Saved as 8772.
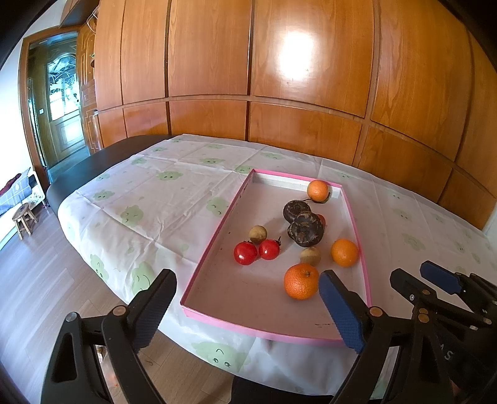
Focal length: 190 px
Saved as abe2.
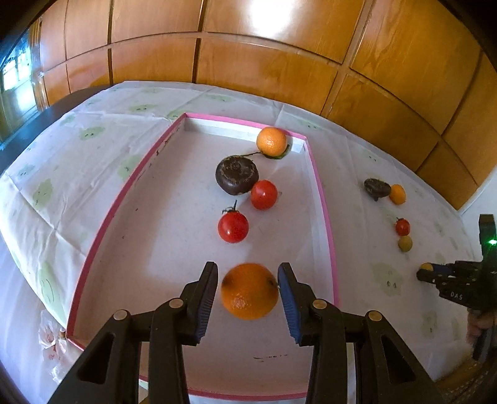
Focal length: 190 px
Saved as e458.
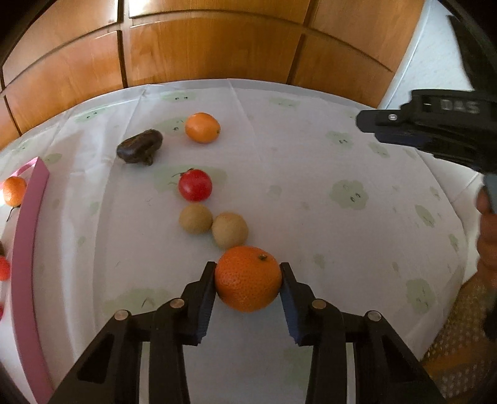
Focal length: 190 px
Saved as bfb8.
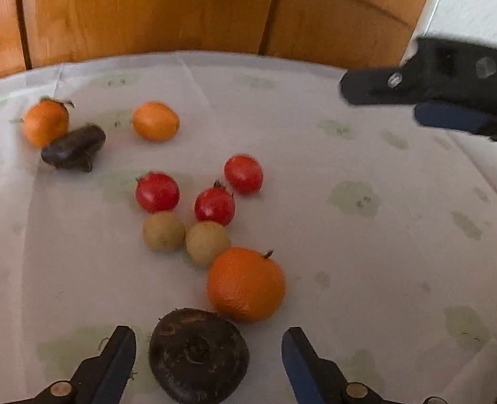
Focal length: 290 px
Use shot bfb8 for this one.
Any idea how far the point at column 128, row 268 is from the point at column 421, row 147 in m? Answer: Around 0.440 meters
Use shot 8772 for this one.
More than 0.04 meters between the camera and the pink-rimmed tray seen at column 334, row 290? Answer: Yes
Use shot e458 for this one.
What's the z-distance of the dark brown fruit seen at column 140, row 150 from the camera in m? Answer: Around 0.149 meters
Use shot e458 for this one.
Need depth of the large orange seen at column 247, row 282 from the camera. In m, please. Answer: Around 0.092 meters
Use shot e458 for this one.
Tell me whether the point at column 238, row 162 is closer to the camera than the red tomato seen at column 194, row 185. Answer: No
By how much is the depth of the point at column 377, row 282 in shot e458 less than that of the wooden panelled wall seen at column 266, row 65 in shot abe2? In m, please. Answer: 0.224 meters
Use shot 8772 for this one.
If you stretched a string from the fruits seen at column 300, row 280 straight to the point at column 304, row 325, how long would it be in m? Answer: Around 0.050 meters
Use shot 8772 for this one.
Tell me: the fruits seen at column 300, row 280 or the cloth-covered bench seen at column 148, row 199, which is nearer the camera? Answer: The fruits
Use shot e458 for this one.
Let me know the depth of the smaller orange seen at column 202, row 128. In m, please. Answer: Around 0.182 meters
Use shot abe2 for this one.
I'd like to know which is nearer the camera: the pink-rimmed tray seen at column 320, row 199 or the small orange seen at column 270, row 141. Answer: The pink-rimmed tray
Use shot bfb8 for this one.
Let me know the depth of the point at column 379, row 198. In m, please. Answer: Around 0.267 meters
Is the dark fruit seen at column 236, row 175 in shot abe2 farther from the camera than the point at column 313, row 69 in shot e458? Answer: No
